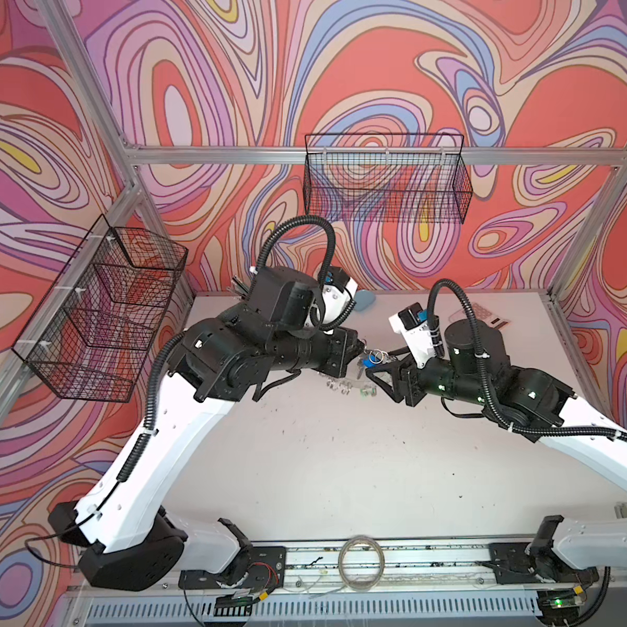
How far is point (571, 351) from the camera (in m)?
1.129
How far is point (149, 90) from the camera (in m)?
0.831
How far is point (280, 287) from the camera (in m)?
0.410
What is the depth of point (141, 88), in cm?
82.9
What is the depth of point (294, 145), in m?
0.933
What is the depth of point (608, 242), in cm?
104.7
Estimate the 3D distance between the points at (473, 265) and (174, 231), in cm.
89.9
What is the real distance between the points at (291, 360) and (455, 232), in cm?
82.3
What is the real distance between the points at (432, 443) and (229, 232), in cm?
81.1
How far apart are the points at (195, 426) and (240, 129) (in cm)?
77.7
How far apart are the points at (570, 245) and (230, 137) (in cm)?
99.9
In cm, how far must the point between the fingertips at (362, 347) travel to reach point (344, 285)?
11.8
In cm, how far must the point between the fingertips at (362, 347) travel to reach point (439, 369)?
12.7
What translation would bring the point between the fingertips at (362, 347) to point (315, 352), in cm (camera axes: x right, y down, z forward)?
-6.2, 0.3, -11.5
